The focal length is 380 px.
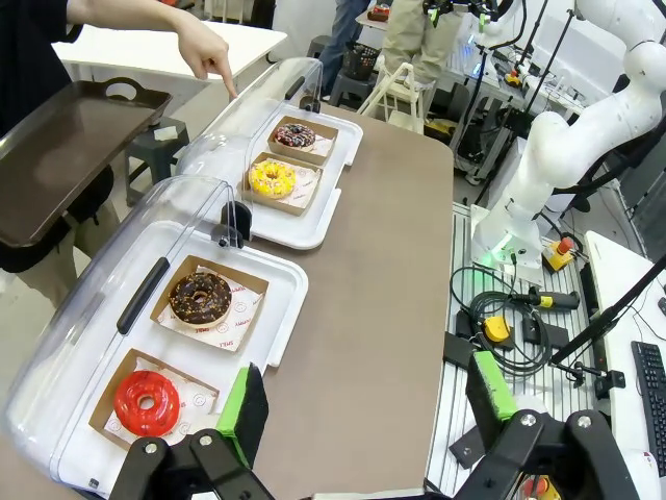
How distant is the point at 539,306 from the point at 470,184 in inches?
70.48

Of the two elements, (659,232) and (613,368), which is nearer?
(613,368)

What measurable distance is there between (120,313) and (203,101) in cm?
252.9

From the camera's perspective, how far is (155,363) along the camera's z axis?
46.4 centimetres

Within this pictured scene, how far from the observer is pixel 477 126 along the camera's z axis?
8.366 feet

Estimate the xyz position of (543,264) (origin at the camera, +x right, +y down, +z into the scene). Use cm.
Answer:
(62.5, 2.8, 99.6)

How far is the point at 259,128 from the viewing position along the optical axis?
22.68 inches

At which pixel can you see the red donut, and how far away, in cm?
[144, 402], 42.7 cm

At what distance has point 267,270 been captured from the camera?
2.009 feet

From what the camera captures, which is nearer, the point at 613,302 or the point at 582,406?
the point at 582,406

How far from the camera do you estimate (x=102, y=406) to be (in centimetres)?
40.8

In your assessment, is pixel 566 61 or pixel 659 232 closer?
pixel 566 61

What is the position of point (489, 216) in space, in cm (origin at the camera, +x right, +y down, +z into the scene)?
(42.7, -10.4, 96.2)

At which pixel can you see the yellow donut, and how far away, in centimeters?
(273, 177), 74.0 centimeters

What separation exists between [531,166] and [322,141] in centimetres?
51.0

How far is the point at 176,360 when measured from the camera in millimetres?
493

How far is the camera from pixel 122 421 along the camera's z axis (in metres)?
0.396

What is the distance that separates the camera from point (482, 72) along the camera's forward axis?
1814 mm

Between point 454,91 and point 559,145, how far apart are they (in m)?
2.198
